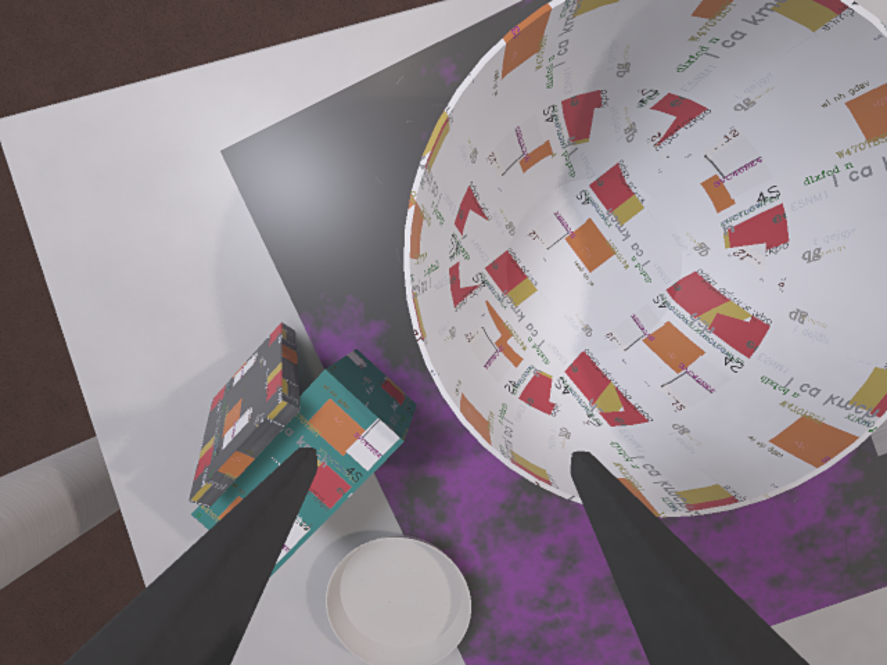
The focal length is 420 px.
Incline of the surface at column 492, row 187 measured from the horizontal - 49°
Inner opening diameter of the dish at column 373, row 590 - 97mm
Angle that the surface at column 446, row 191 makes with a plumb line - 19°
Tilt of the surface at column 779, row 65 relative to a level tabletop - 78°
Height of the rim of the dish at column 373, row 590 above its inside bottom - 11mm
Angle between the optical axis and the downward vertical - 8°
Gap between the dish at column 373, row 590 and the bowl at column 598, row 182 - 117mm
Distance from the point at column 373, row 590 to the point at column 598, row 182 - 310mm
